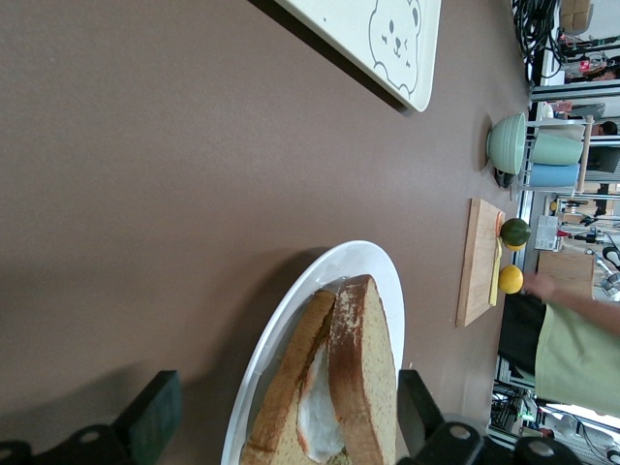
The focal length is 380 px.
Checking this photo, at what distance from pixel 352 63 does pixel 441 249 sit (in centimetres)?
33.9

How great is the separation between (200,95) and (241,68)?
3.3 centimetres

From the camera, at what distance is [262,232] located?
220mm

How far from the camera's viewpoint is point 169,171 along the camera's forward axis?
165 mm

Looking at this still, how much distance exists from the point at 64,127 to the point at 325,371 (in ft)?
0.574

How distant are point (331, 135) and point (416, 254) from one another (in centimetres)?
23.4

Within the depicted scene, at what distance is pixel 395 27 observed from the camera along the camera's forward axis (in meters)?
0.330

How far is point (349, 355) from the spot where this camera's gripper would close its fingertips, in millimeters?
39

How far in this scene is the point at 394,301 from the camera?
321 millimetres

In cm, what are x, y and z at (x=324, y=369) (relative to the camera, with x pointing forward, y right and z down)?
(21.9, 0.6, 7.8)

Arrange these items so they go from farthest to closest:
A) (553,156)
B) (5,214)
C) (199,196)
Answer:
(553,156) → (199,196) → (5,214)

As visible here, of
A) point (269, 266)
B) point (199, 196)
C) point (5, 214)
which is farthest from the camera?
point (269, 266)

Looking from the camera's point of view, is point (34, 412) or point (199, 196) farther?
point (199, 196)

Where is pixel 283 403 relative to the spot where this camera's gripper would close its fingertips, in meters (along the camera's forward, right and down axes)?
(0.041, -0.006, 0.029)

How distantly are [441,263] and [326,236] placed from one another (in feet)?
1.074

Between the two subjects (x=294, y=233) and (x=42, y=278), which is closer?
(x=42, y=278)

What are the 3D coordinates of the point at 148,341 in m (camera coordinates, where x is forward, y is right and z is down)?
(0.166, -0.073, 0.046)

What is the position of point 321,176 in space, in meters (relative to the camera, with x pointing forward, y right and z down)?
(0.266, 0.006, -0.042)

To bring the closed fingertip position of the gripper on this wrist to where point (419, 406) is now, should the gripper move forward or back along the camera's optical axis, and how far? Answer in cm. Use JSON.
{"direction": "back", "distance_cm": 4.4}

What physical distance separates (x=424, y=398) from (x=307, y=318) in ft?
0.390

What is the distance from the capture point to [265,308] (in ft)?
0.758

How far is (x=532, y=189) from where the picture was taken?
1.067 m

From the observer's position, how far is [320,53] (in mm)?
249

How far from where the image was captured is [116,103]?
0.471 ft

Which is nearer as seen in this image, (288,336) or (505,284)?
(288,336)

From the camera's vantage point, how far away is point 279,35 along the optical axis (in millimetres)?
214

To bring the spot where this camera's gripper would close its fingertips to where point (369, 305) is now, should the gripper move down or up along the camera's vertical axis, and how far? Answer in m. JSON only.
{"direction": "up", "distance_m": 0.020}
